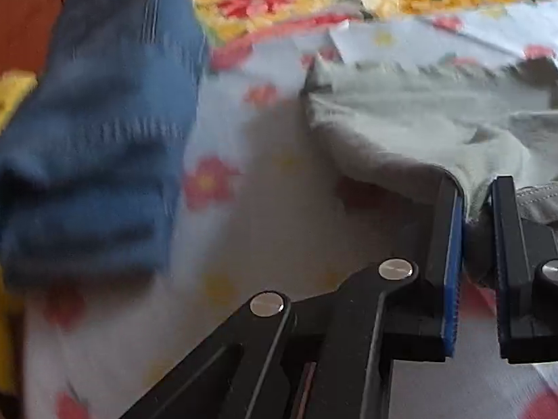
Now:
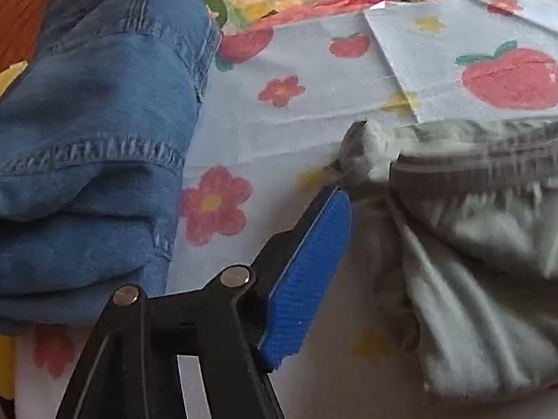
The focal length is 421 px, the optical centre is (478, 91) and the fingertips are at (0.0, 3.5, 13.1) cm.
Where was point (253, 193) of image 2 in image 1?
[240, 173]
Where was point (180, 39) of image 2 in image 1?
[183, 49]
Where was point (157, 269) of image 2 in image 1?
[164, 226]
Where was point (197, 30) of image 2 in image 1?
[195, 43]
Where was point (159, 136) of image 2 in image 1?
[173, 122]
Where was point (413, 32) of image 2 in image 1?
[371, 47]
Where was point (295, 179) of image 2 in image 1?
[275, 164]
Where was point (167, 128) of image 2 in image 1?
[177, 117]
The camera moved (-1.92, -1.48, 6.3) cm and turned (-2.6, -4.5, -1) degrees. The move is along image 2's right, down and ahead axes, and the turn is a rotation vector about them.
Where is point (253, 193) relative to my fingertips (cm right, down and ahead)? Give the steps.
In image 1: (240, 173)
Lens distortion: large, but it has little effect on this depth
With the camera's turn undone = (240, 173) rotated by (2.6, 4.5, 1) degrees = (282, 147)
Shift in y = 147 - 193 = -46 px
Pixels from centre = 147 - 91 = 56 px
Depth = (focal length · move down - pixels from centre · move ahead) / shift = (421 · (-1.48) - 56 · 6.3) / (-46) = (-623.08 - 352.8) / (-46) = -975.88 / (-46) = 21.2 cm
Right of the camera ≈ -12.9 cm
Down from the camera ≈ 5.9 cm
Offset = (right, down, depth) - fingertips = (-12.9, 5.9, 21.2) - (0.0, 3.5, 13.1) = (-12.9, 2.4, 8.1) cm
If I closed now, would that point be between the fingertips? no
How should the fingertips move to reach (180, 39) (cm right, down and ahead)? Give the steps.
In image 1: (183, 49)
Lens distortion: too large to triangulate
Estimated depth ≈ 18.7 cm
Right of the camera ≈ -16.3 cm
Down from the camera ≈ -2.9 cm
Offset = (right, down, depth) - fingertips = (-16.3, -2.9, 18.7) - (0.0, 3.5, 13.1) = (-16.3, -6.4, 5.6) cm
If I closed now, would that point be between the fingertips? no
